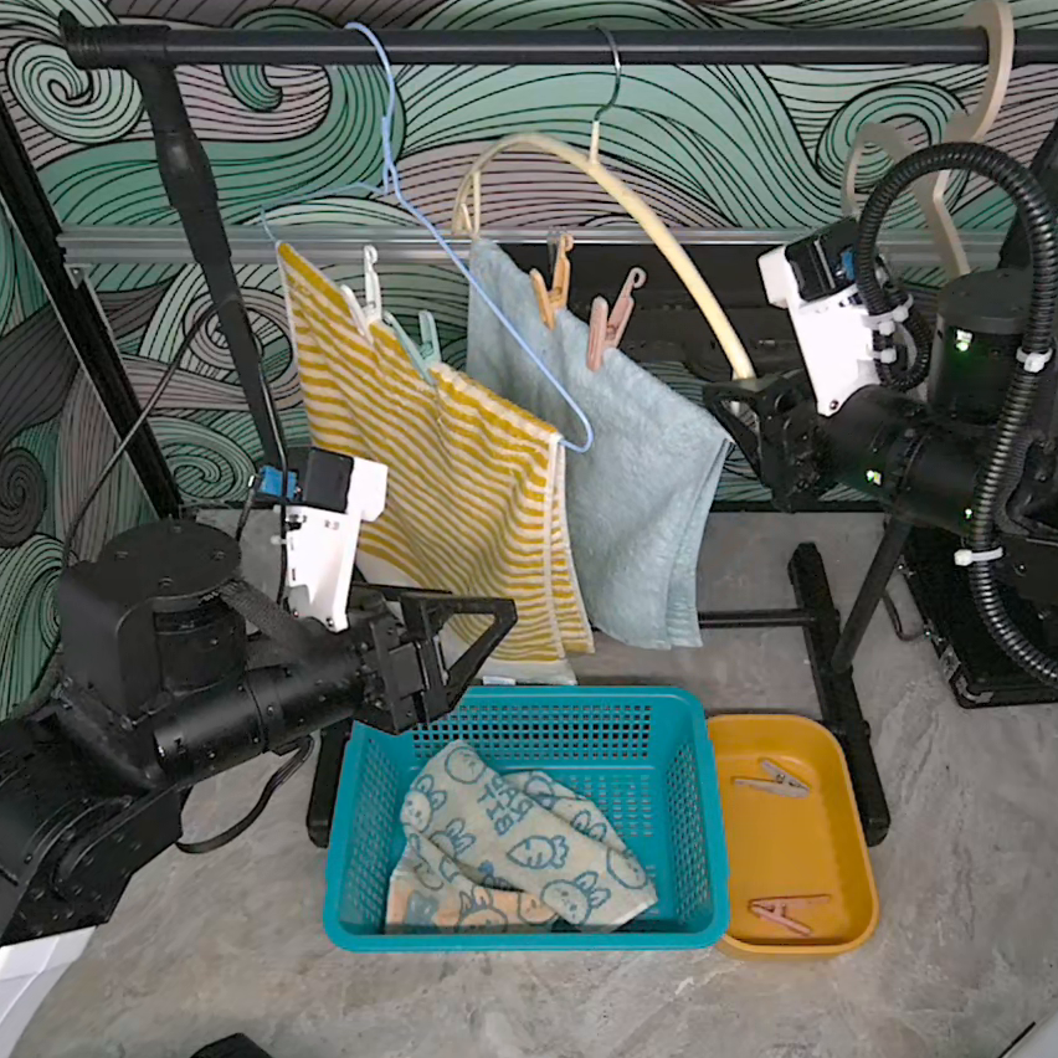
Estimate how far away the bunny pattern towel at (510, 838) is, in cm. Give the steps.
Endpoints: (400, 838), (621, 838)
Physical span ≈ 22.0 cm
Span in the image = 621 - 400 = 221 px
Focal length ≈ 900 px
Distance = focal length · physical span / span in the image = 900 · 22.0 / 221 = 89.6 cm
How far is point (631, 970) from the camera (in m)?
0.849
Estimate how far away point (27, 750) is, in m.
0.378
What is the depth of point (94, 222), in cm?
97.1
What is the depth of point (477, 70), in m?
0.860
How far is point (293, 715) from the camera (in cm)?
44.2
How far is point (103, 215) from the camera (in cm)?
96.8
